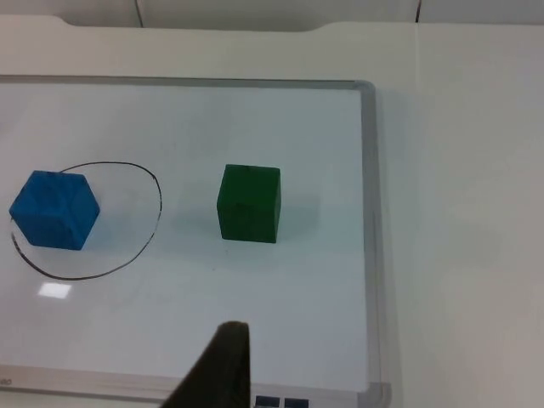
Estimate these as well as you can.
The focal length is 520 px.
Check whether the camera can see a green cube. Yes.
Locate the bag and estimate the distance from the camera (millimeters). I'd need a view that shows the bag, and this one doesn't.
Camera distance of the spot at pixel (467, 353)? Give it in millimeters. The camera is 398 mm from the spot at pixel (467, 353).
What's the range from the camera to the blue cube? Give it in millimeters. The blue cube sits about 439 mm away.
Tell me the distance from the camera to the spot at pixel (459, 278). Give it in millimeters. Looks like 441 mm.
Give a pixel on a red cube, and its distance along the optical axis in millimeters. No red cube in view, so I can't say.
